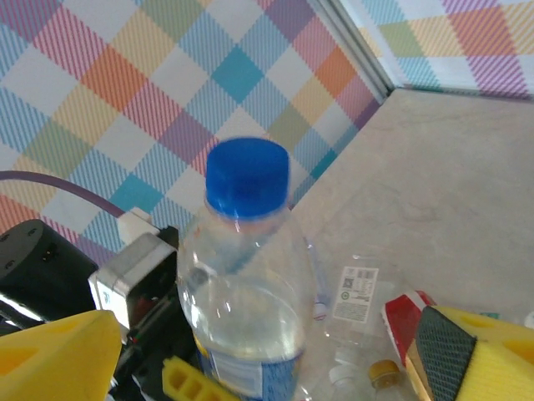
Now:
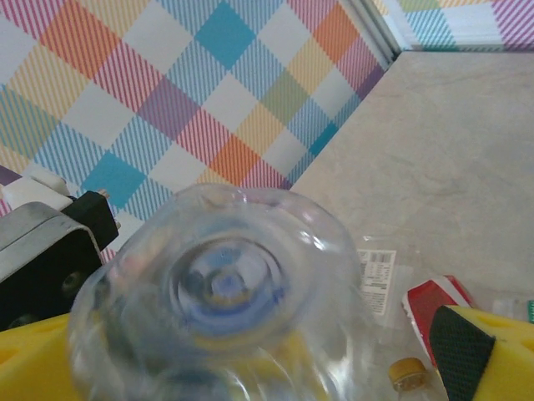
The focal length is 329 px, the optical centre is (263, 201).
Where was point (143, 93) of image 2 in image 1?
[164, 123]
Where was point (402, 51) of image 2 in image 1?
[395, 88]
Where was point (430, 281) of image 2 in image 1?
[403, 295]
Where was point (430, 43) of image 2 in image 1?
[418, 83]
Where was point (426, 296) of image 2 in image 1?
[400, 308]
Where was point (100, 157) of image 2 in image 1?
[124, 178]
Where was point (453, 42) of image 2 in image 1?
[438, 84]
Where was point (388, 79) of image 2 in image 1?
[382, 114]
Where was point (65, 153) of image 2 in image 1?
[95, 174]
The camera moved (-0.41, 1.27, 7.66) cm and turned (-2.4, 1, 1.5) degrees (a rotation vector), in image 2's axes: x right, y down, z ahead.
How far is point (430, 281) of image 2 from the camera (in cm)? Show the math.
Same point in image 1: (403, 295)
Lens distortion: small
Corrected for the turn = (403, 295) rotated by (2.4, -1, -1.5) degrees = (397, 276)
Parallax in x = 397 − 430 = -33 px
Pixels from centre = 397 − 263 = 134 px
Depth = (focal length × move right − pixels from centre × move ahead) ÷ parallax = (329 × (-0.41) − 134 × 7.66) ÷ (-33) = (-134.89 − 1026.44) ÷ (-33) = -1161.33 ÷ (-33) = 35.2 cm
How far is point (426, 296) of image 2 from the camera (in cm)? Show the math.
Same point in image 1: (400, 308)
Lens distortion: small
Corrected for the turn = (400, 308) rotated by (2.4, -1, -1.5) degrees = (394, 289)
Parallax in x = 394 − 426 = -32 px
Pixels from centre = 394 − 263 = 131 px
Depth = (focal length × move right − pixels from centre × move ahead) ÷ parallax = (329 × (-0.41) − 131 × 7.66) ÷ (-32) = (-134.89 − 1003.46) ÷ (-32) = -1138.35 ÷ (-32) = 35.6 cm
